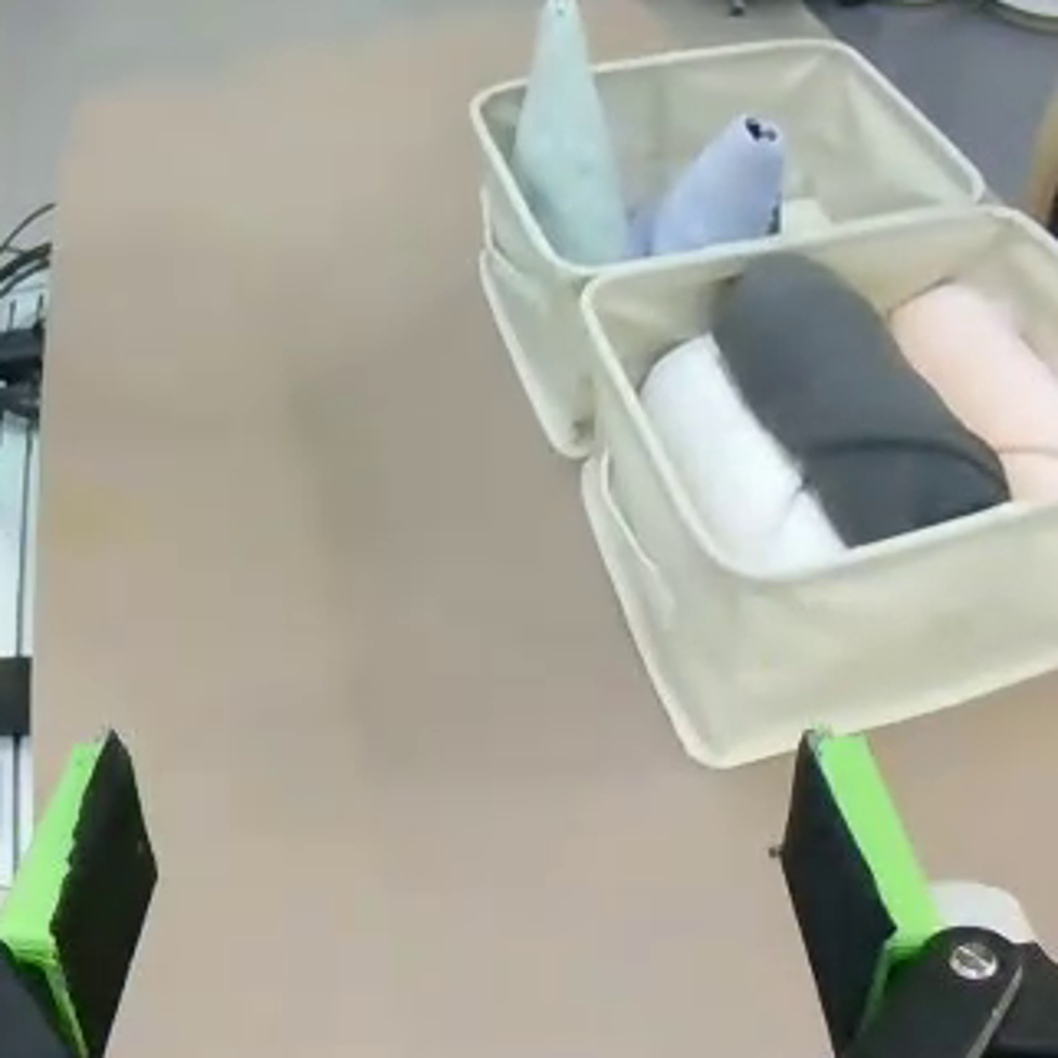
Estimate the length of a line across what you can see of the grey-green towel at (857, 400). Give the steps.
Real span: about 7.4 cm
Endpoints: (791, 454), (906, 361)
Apparent span = sqrt((906 - 791)^2 + (454 - 361)^2) = 148 px
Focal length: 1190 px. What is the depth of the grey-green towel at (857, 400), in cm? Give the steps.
Distance from the camera = focal length * real span / apparent span = 1190 * 7.4 / 148 = 59.5 cm
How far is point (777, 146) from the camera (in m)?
0.622
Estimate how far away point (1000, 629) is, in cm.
53.8
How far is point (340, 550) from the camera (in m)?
0.685
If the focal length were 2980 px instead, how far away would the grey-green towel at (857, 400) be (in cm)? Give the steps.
Distance from the camera = focal length * real span / apparent span = 2980 * 7.4 / 148 = 149.0 cm
